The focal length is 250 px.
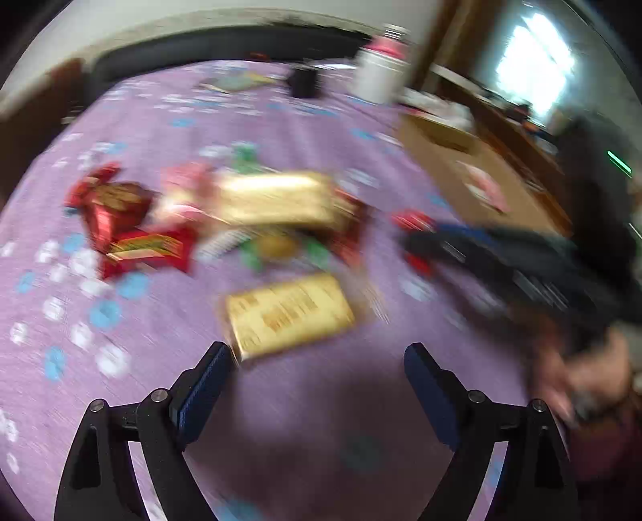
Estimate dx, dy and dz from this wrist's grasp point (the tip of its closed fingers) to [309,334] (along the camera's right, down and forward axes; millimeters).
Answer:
(-4, -4, -5)

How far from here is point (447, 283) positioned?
0.569 feet

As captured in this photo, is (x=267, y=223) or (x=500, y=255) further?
(x=267, y=223)

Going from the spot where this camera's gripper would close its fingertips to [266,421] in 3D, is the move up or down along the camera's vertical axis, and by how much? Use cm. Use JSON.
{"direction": "down", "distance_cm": 3.6}

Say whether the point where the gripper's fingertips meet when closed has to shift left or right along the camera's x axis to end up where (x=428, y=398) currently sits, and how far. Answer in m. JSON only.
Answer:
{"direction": "right", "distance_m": 0.045}

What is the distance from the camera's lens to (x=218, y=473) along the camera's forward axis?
3.27 inches

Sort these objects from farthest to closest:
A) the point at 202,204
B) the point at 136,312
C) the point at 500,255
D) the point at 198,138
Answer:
the point at 198,138 → the point at 202,204 → the point at 136,312 → the point at 500,255

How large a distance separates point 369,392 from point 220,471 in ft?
0.292

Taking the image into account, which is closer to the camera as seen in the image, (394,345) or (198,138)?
(394,345)

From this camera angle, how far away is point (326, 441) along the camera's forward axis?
10.4 cm

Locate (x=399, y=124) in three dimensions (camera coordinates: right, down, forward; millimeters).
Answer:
(108, -202, 269)

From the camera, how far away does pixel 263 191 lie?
139 mm

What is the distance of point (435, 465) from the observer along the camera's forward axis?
10.2 cm

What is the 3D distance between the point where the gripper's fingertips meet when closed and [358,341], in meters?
0.025

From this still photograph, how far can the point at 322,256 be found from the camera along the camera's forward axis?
0.522 feet

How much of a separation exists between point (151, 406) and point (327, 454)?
0.085 metres

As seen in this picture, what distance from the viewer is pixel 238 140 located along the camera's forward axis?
0.704 feet

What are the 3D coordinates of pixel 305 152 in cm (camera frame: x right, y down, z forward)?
(-1.1, -12.1, 22.0)

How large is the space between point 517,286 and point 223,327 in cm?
14.3

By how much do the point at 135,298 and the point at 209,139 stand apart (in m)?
0.180

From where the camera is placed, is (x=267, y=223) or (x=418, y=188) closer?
(x=267, y=223)

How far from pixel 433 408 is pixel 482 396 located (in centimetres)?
2.0

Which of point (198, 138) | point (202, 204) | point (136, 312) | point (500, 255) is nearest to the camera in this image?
point (500, 255)

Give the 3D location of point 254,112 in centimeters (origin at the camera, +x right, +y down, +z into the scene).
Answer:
(-7.8, -20.7, 25.4)

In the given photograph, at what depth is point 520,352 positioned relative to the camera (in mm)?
157

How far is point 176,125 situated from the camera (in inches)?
8.52

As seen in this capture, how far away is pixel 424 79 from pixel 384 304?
67.28 inches
